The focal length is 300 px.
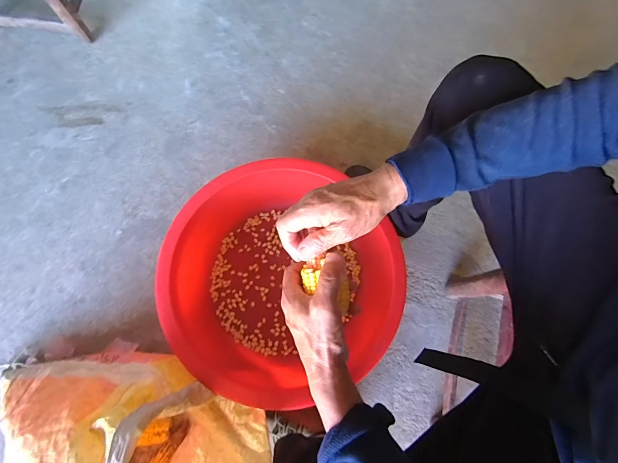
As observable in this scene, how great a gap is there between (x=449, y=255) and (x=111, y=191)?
3.113 ft

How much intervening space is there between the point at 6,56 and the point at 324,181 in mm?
1067

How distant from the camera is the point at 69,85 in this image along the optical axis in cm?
89.9

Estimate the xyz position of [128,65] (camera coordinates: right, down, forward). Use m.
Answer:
(-0.568, -0.523, 0.936)

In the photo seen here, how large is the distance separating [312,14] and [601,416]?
3.981 feet

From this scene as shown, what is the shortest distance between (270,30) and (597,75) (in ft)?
3.19

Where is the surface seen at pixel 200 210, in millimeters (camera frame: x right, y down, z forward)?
(-243, -47, 668)

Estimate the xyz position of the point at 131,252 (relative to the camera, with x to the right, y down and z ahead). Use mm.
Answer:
(-471, 56, 789)

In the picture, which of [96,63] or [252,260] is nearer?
[252,260]

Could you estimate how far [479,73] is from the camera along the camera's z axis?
35.0 centimetres

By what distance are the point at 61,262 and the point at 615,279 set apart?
108.3 centimetres

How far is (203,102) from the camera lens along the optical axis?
90.4cm

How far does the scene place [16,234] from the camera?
0.79 metres

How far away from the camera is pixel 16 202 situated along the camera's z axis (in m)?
0.81

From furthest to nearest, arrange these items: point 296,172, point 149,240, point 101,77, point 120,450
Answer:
point 101,77 → point 149,240 → point 296,172 → point 120,450

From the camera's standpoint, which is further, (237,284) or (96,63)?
(96,63)

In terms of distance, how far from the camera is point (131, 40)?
96.5 cm

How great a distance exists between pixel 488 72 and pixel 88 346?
0.95 metres

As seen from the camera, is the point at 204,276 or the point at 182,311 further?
the point at 204,276

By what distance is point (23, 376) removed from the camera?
0.65 m

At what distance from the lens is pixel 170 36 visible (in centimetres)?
96.9

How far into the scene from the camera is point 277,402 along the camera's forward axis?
22.56 inches

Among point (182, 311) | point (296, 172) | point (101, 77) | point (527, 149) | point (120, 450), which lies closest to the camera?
point (527, 149)
